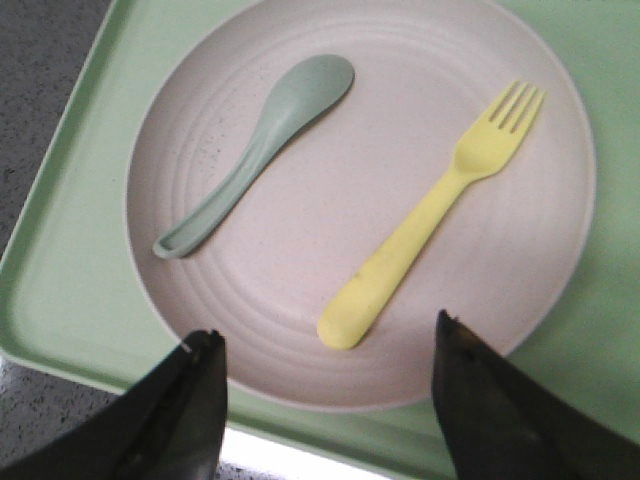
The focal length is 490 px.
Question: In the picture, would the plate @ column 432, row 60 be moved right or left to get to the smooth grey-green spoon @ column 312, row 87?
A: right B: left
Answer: B

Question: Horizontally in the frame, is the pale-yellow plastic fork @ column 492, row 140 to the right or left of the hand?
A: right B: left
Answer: A

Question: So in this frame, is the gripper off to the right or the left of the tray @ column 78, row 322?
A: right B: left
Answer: A

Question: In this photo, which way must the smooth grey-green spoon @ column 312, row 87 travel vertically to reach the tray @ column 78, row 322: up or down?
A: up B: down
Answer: B

